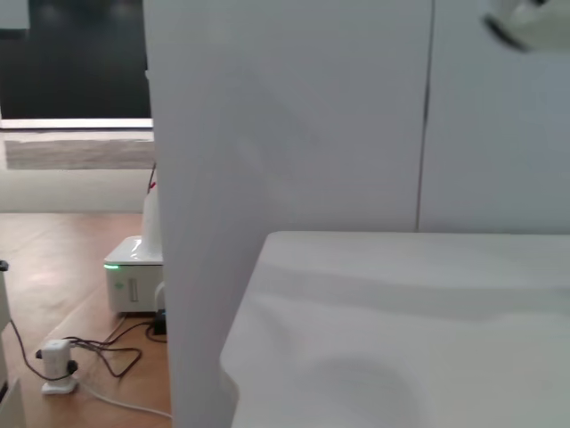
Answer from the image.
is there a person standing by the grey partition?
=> no, nobody's there
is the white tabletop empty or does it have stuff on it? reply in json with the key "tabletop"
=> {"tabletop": "empty"}
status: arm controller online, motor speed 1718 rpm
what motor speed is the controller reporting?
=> 1718 rpm
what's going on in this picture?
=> a white table stands against a pale grey partition, with a white machine, cables and a power adapter-like block on the brown floor to the left.
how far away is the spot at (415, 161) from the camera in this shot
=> 735 millimeters.
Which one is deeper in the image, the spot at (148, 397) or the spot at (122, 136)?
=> The spot at (122, 136).
